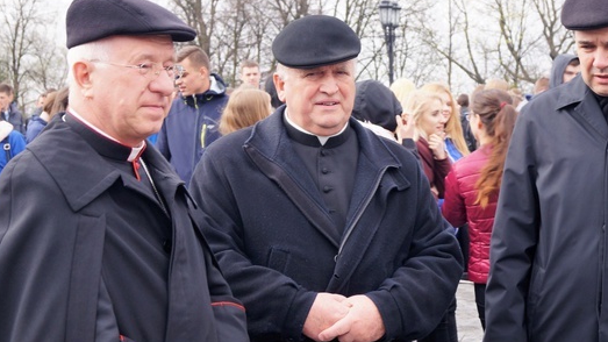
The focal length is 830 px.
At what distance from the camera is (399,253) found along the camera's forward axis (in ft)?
10.8

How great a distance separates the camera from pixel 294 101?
10.9 feet

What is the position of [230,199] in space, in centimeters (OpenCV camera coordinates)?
(-28, 11, 324)

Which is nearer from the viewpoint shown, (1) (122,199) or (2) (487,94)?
(1) (122,199)

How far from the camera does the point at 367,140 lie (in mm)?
3436

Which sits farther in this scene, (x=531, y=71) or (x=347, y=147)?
(x=531, y=71)

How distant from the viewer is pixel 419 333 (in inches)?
124

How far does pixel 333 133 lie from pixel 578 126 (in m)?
0.97

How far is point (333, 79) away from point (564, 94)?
3.06 feet

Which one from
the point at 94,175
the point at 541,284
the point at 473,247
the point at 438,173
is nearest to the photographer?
the point at 94,175

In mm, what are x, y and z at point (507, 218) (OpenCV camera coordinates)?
(803, 186, 3229)

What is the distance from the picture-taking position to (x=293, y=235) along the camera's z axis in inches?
124

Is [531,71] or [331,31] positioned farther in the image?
[531,71]

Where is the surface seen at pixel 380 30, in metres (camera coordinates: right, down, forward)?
(3.32, -6.06, 35.54)

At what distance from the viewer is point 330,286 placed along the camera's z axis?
3123mm

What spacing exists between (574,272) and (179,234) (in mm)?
1513

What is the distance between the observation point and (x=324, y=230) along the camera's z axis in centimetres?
313

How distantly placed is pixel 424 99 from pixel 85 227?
4.69 m

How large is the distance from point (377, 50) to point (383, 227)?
31.8 m

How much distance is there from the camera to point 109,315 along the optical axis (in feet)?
7.04

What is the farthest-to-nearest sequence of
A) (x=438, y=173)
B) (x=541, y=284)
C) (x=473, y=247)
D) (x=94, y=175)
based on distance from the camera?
(x=438, y=173) > (x=473, y=247) > (x=541, y=284) > (x=94, y=175)

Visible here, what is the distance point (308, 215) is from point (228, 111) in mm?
2731

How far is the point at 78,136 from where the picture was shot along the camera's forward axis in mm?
2347
